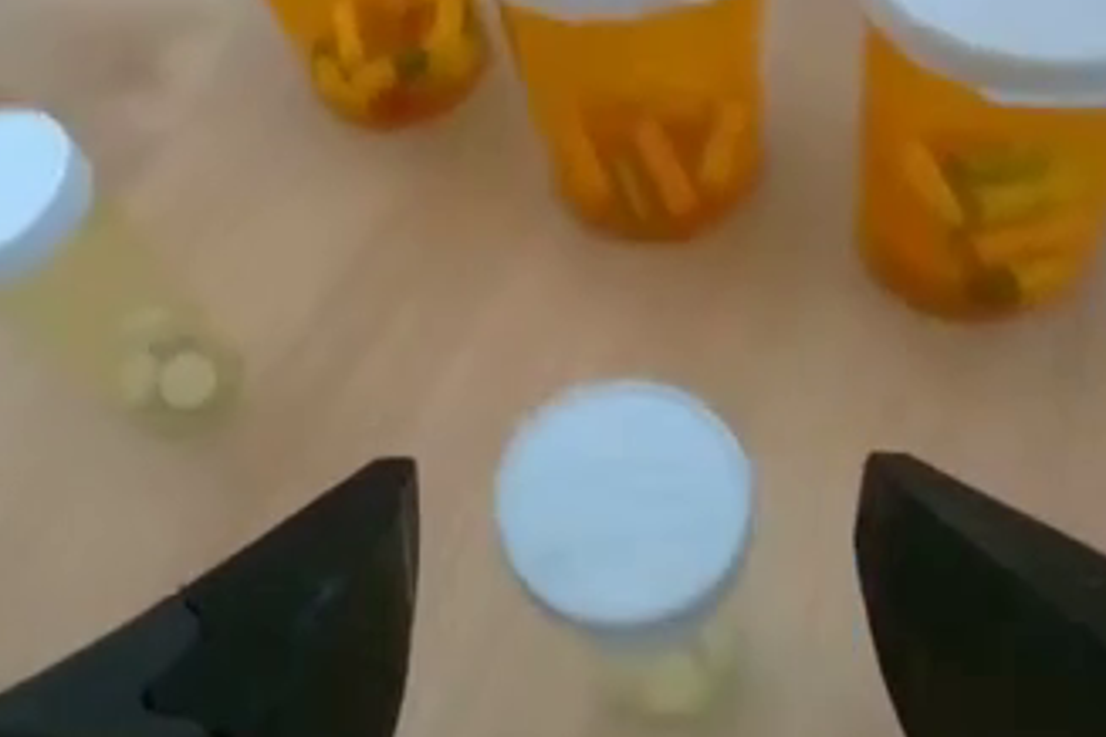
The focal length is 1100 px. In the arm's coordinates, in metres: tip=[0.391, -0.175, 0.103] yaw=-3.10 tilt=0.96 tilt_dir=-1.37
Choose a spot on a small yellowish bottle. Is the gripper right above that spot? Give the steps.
Small yellowish bottle: pixel (630, 468)
Going straight down, the gripper lands at: (656, 510)
Offset right in the image ~ -0.002 m
Offset up in the image ~ 0.005 m
Image right, in the arm's axes = (cos(yaw), sin(yaw)) = (cos(-3.10), sin(-3.10)) = (-0.999, -0.042)
Image up, in the arm's axes = (-sin(yaw), cos(yaw)) = (0.042, -0.999)
Move = offset right * image right + offset up * image up = -0.002 * (-0.999, -0.042) + 0.005 * (0.042, -0.999) = (0.002, -0.005) m
Goal = tip + move = (0.391, -0.175) + (0.002, -0.005) = (0.393, -0.180) m
Distance to move = sqrt(0.002**2 + (-0.005)**2) = 0.005 m
Lined up (within 0.02 m)? 0.005 < 0.02, so yes
